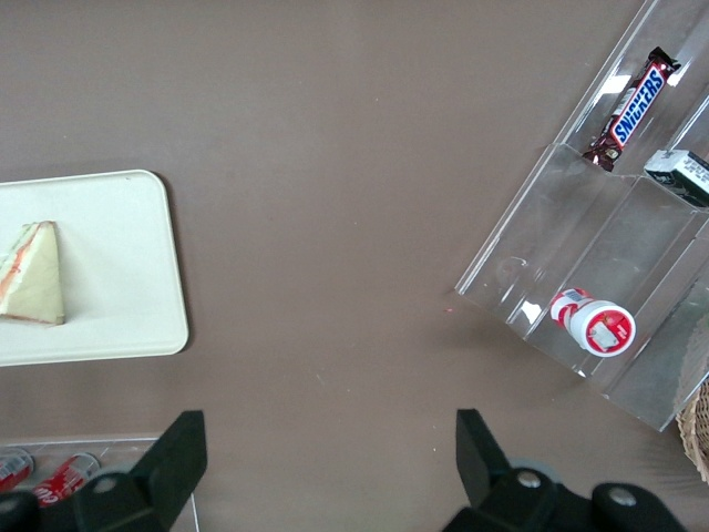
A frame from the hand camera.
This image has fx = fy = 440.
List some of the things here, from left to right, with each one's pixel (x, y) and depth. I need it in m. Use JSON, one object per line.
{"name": "white rectangular tray", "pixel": [122, 289], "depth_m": 0.619}
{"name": "white red plastic bottle", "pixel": [603, 328], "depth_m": 0.392}

